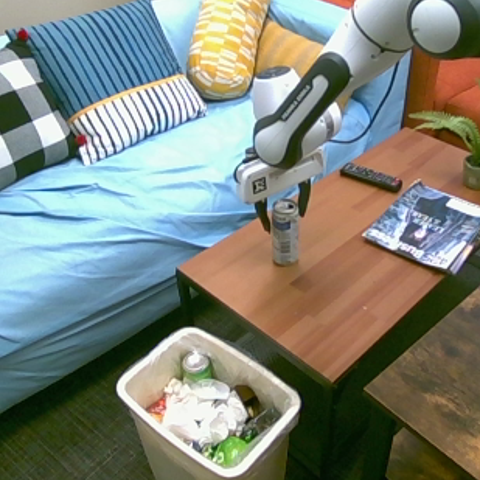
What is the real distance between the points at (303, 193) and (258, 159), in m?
0.152
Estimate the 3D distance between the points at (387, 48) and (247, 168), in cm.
40.3
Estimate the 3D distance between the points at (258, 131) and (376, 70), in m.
0.232
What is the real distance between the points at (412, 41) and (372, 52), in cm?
6.0
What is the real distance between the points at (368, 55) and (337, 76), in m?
0.055
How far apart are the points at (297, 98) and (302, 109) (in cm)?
1.9
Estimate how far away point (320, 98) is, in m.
0.957
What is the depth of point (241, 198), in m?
1.216
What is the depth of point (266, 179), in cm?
122.3
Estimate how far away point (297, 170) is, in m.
1.257
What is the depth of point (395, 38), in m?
0.885
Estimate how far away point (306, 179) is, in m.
1.294
